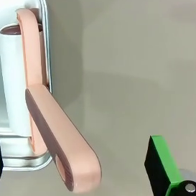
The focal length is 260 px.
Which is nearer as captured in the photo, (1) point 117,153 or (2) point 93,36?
(2) point 93,36

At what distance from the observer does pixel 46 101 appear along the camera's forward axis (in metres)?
0.174

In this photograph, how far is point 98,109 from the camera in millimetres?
291

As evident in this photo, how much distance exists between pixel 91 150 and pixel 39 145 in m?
0.128

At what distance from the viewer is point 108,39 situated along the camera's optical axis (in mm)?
258

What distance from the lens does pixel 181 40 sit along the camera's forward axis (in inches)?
10.34

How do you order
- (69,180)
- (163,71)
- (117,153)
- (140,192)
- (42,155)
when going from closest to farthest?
(69,180), (42,155), (163,71), (117,153), (140,192)

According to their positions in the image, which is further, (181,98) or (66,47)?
(181,98)

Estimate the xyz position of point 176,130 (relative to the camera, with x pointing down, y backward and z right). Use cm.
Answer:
(4.0, -31.0, 9.7)

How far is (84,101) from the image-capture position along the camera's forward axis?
286 mm

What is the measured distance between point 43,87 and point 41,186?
7.55 inches

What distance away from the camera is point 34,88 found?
0.197m

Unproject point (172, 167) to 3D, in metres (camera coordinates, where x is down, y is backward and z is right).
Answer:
(0.031, -0.110, 0.033)

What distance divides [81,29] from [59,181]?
20.1cm

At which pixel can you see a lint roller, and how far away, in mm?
[29,93], 192 mm

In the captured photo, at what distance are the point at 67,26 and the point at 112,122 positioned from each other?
120 millimetres

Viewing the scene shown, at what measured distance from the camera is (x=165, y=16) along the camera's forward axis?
251 millimetres

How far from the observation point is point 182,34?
26.0 centimetres
